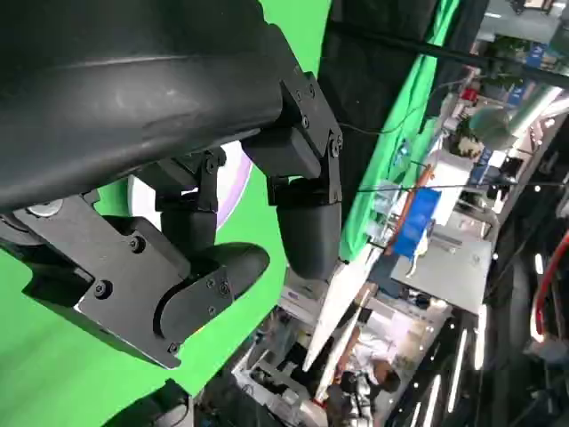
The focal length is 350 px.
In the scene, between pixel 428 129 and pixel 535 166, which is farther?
pixel 535 166

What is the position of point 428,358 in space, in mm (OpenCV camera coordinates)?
(2262, 2345, 5673)

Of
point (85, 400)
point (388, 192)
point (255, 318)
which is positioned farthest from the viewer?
point (388, 192)

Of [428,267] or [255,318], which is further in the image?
[428,267]

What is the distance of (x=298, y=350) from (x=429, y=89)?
3169 millimetres

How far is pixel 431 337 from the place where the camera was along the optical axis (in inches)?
227.61

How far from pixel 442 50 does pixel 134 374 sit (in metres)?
0.86

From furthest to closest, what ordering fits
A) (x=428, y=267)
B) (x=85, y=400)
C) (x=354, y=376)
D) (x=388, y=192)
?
1. (x=354, y=376)
2. (x=428, y=267)
3. (x=388, y=192)
4. (x=85, y=400)

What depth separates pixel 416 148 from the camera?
1.28 metres

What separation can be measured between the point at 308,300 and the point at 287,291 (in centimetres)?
11.1

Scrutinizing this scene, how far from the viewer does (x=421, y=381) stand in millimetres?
5541

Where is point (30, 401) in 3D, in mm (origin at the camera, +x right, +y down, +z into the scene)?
(-246, 178, 329)

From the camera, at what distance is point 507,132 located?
1.37 meters

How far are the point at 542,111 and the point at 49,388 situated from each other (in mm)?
1570

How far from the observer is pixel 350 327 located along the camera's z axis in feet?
9.91

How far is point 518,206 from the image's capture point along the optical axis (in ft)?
21.40

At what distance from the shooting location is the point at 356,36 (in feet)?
2.70

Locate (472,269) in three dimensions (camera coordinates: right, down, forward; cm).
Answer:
(79.9, 23.8, 151.9)

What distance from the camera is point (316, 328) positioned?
140.0cm

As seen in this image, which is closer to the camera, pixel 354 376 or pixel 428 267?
pixel 428 267

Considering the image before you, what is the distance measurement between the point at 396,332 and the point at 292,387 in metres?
3.47

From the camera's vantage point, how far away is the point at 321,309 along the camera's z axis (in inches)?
54.97

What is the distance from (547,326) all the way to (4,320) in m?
6.15
